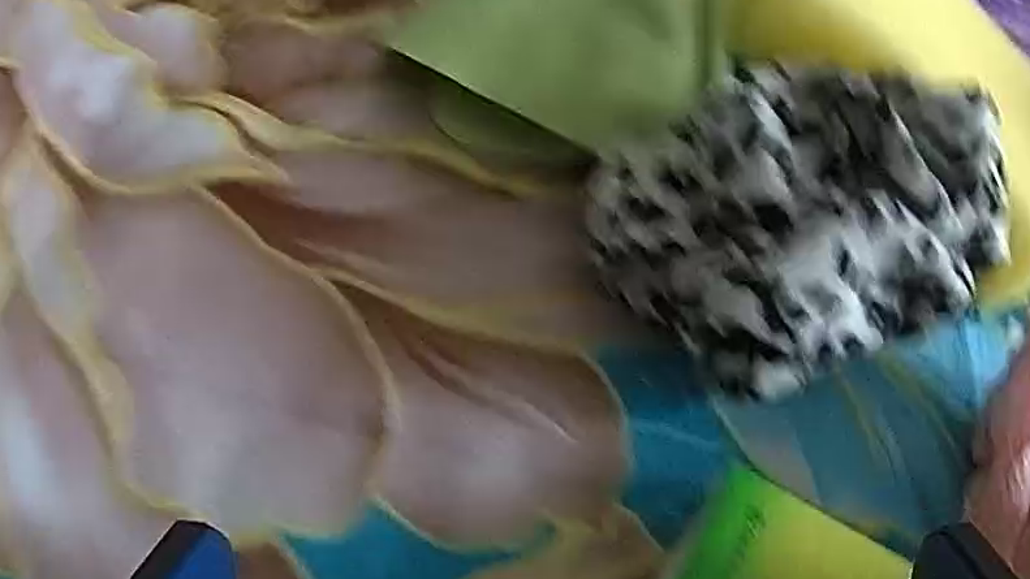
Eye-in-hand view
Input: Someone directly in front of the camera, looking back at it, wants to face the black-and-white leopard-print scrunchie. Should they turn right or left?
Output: Left.
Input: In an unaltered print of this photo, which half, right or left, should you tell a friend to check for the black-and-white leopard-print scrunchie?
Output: Right.
